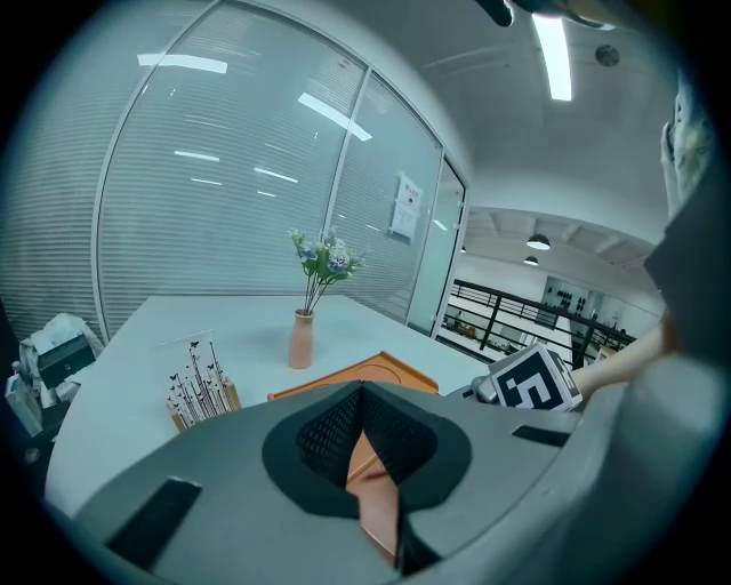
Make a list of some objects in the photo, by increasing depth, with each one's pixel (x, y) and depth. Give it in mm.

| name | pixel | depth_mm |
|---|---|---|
| blue flower bouquet | [328, 261] | 323 |
| orange plastic tray | [383, 367] | 324 |
| pink vase | [300, 353] | 358 |
| white paper sheet | [409, 197] | 1346 |

